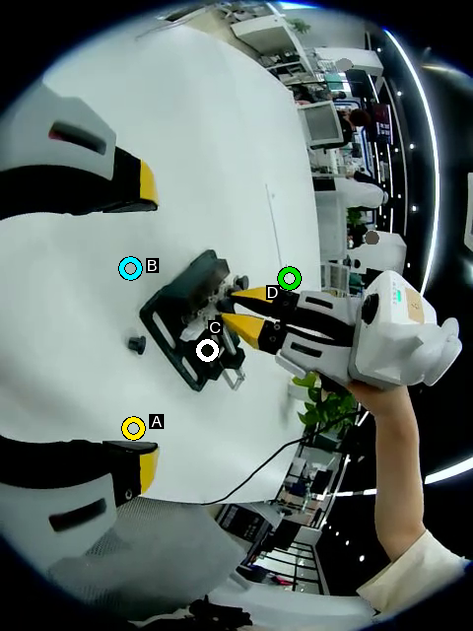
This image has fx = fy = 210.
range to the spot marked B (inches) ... 6.7
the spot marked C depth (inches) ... 10.0
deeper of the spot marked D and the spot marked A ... spot marked D
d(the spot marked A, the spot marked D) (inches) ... 21.6
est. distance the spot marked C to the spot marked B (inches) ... 5.3
